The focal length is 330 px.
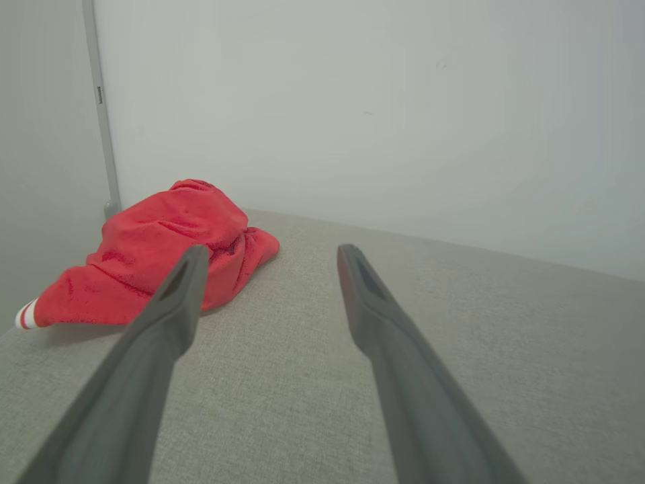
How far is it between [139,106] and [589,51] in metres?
0.865

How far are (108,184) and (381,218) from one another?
0.685 m

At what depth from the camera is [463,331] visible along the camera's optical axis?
0.328 m

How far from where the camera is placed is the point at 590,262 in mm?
672

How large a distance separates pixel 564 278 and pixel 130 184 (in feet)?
2.976

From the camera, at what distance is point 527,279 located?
434 millimetres

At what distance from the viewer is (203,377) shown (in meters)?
0.249

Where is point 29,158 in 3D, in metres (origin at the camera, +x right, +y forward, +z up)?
(-0.576, 0.566, 0.163)

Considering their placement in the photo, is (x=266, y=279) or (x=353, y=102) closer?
(x=266, y=279)

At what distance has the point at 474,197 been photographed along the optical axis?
66.0 cm

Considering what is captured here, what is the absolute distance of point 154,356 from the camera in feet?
0.217

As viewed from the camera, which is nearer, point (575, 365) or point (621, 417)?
point (621, 417)

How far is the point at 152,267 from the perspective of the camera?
265 millimetres

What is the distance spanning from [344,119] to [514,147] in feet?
1.006

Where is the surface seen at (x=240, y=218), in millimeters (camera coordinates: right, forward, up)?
(-94, 365, 27)

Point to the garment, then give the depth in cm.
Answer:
[158,262], 26.7 cm

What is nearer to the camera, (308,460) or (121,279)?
(308,460)

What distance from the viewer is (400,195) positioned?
0.685 meters
